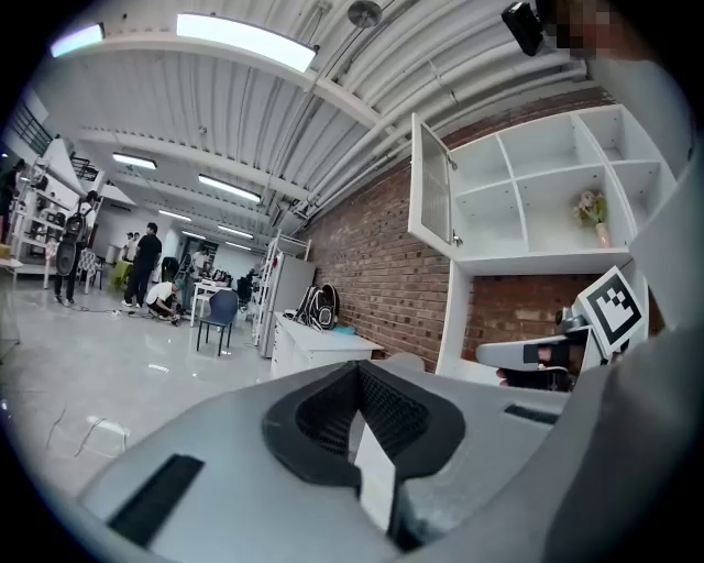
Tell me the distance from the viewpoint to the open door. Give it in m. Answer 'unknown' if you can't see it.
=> 0.55m
